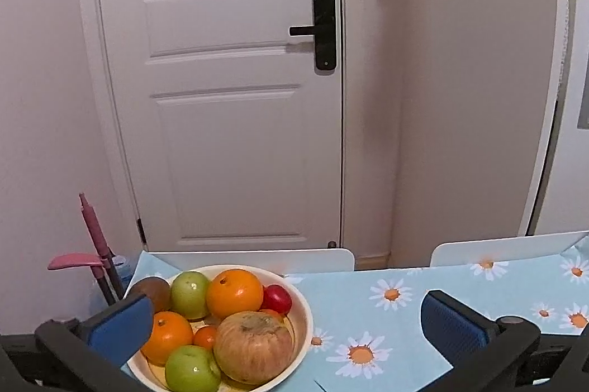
Let me check the distance from the big russet apple at pixel (255, 346) to the door at pixel (224, 39). Answer in centimeters. No need to be exact. Answer: approx. 107 cm
Could you figure out which of the red fruit at pixel (278, 299) and the big russet apple at pixel (255, 346) is farther away? Answer: the red fruit
How far from the camera would you say the door at pixel (224, 39) is (centimeters)? No need to be exact. Answer: approx. 120 cm
Determine whether the big russet apple at pixel (255, 346) is narrower than 3 cm. Answer: no
